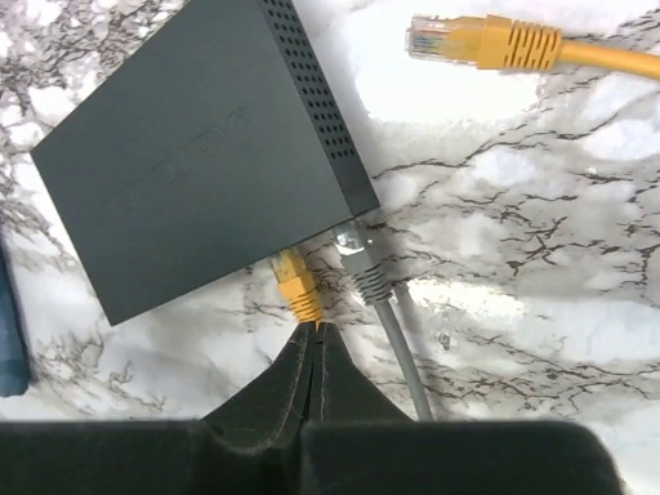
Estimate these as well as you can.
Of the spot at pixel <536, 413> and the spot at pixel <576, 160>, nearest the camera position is the spot at pixel <576, 160>.
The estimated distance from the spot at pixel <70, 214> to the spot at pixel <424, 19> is 19.6 centimetres.
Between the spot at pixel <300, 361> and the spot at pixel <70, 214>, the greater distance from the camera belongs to the spot at pixel <70, 214>.
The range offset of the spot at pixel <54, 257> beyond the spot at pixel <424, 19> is 16.2 centimetres.
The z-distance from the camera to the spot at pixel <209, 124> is 20.1 centimetres.
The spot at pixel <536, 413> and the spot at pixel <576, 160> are 9.6 centimetres apart.
